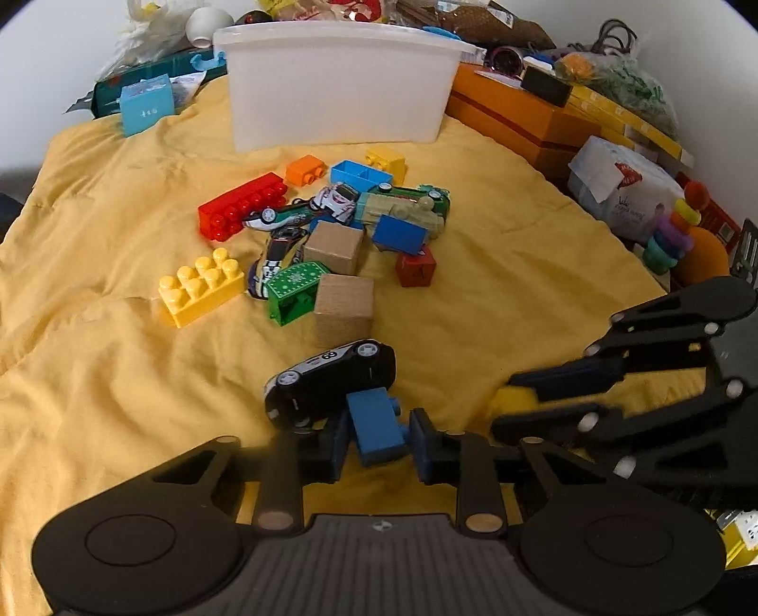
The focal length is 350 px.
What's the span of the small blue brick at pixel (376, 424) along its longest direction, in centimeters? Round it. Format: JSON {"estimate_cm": 3}
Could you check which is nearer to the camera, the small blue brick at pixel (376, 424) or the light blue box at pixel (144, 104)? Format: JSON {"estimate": "small blue brick"}
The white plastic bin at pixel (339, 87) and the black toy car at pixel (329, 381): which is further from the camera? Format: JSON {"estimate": "white plastic bin"}
